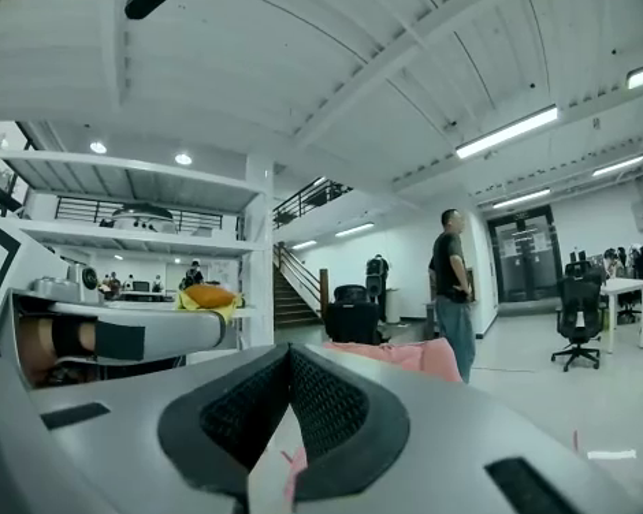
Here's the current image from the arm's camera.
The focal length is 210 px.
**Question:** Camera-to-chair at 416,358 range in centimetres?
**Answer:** 91.4 centimeters

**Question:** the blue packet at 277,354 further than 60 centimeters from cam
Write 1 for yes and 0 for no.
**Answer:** blue packet not found

